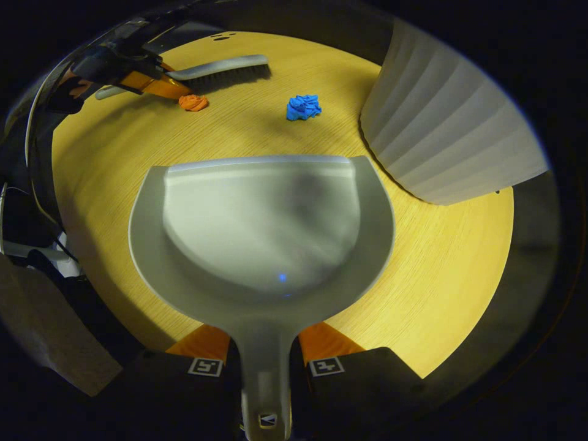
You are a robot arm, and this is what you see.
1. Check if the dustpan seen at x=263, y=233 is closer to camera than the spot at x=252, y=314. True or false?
False.
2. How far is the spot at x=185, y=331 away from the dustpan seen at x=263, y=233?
156 millimetres.
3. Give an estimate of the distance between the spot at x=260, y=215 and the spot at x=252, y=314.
89 millimetres.
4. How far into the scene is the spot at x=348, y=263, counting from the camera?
152 millimetres.
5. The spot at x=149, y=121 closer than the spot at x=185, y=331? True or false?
False.
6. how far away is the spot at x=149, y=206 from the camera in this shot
133 millimetres.
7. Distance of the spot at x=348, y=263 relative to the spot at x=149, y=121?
329 millimetres.
